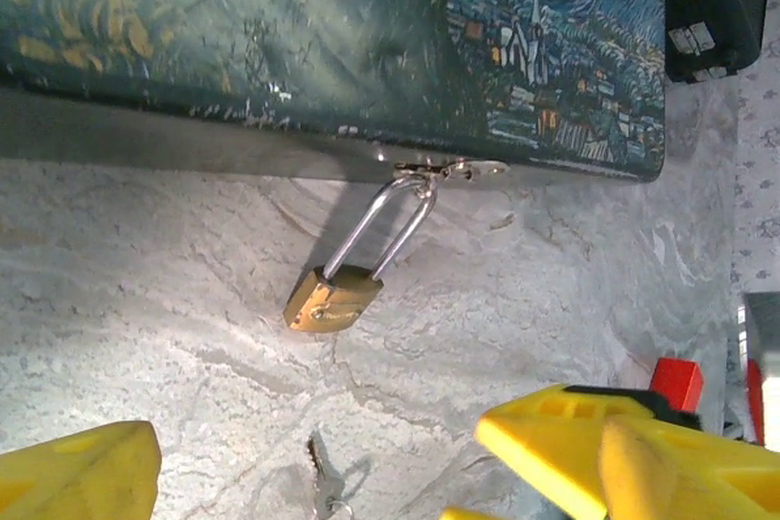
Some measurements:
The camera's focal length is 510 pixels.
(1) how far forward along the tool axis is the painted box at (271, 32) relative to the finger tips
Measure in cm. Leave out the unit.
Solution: 3.1
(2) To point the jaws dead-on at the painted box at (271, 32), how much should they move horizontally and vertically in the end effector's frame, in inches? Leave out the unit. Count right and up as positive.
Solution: (-0.7, 2.7)
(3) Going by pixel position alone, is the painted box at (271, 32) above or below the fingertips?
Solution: above
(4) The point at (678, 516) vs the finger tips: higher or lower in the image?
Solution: lower
